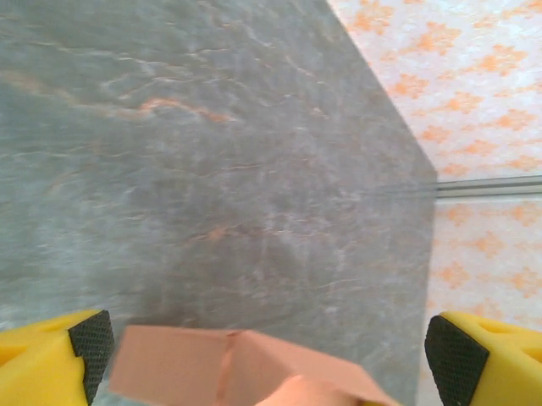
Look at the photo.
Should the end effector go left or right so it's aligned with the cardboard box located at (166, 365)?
Left, as far as I can tell.
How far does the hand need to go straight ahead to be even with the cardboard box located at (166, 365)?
55 millimeters along the approach axis.
